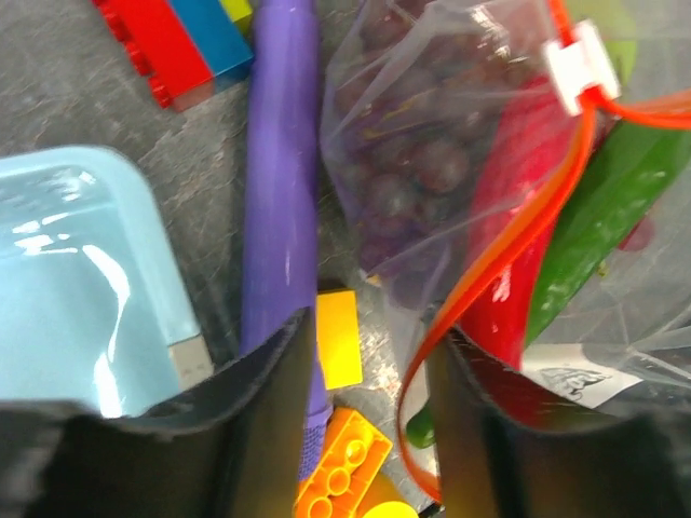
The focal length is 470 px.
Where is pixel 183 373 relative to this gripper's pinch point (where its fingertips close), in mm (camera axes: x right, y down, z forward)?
(-59, 18, 3)

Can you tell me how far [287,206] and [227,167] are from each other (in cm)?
4.4

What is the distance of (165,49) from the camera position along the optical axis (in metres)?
0.192

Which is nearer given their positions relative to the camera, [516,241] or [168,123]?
[516,241]

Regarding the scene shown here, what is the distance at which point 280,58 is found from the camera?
206 millimetres

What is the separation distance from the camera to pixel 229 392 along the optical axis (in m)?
0.083

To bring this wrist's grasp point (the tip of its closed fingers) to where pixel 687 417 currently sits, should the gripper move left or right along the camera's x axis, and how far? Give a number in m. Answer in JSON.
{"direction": "right", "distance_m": 0.017}

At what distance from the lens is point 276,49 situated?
0.205 m

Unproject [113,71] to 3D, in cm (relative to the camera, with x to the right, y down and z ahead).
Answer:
(-10.3, -8.4, 21.5)

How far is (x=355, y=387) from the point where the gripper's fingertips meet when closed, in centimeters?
12.2

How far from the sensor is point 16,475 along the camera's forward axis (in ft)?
0.106

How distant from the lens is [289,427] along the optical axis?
97mm

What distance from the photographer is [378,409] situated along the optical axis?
26.3 cm

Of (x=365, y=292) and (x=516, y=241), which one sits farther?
(x=365, y=292)

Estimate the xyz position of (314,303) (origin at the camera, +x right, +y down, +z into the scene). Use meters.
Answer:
(-0.014, 0.021, 0.223)

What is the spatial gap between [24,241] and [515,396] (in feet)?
0.702

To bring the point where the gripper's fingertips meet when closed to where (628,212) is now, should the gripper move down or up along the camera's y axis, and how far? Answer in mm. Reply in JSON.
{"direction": "up", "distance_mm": 38}

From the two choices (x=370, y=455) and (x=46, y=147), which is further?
(x=370, y=455)

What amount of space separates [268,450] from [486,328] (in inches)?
3.13

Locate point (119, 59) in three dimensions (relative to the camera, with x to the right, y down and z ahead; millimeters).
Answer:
(-101, -89, 215)

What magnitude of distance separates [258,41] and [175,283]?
119 millimetres

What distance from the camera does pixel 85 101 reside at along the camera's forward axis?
21.3 centimetres

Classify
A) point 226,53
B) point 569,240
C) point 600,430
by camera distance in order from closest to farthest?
1. point 600,430
2. point 569,240
3. point 226,53

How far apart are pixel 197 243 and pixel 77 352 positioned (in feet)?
0.234

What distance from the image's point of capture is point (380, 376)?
0.860 feet

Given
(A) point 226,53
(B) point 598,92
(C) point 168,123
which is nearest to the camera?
(B) point 598,92

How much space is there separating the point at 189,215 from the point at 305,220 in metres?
0.058
